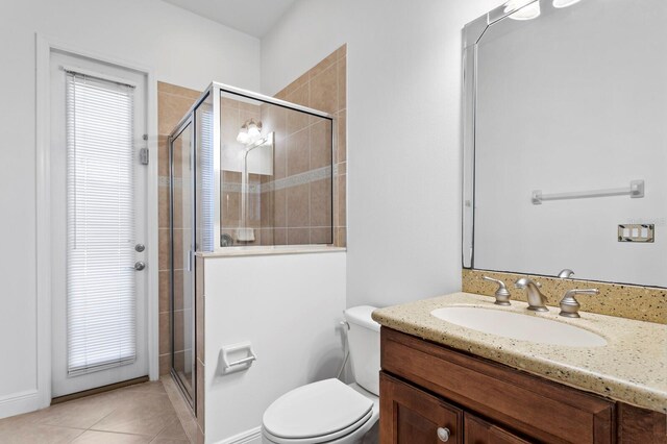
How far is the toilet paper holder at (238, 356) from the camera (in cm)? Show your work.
Opposite edges: (220, 358), (256, 358)
Real size ≈ 18.3 cm
Apparent size = 256 - 220 = 36 px
Focal length ≈ 320 px
Depth = focal length * real size / apparent size = 320 * 18.3 / 36 = 162.7 cm
